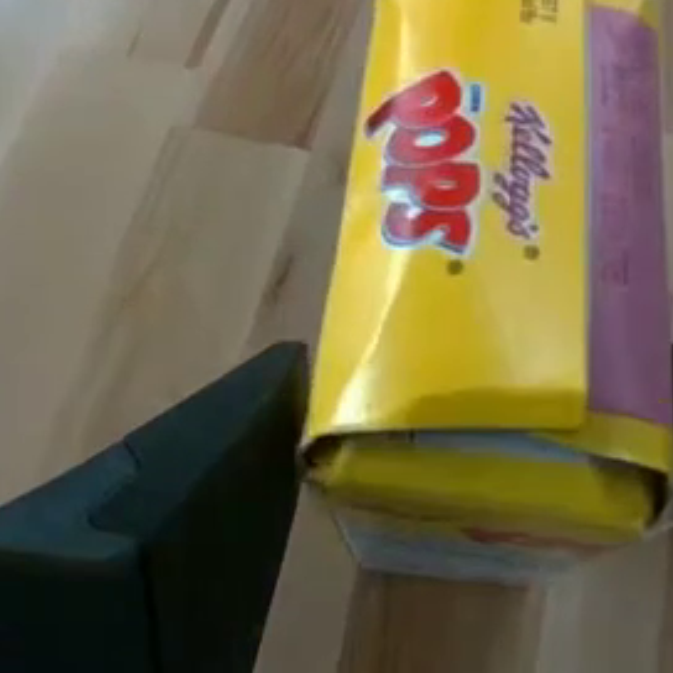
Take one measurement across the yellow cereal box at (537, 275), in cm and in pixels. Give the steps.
True size ≈ 3.8 cm
Edge pixels: (335, 275), (664, 275)
Apparent size = 664 − 335 = 329 px
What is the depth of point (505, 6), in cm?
10.3
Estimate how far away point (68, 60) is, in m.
0.258
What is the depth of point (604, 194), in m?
0.092
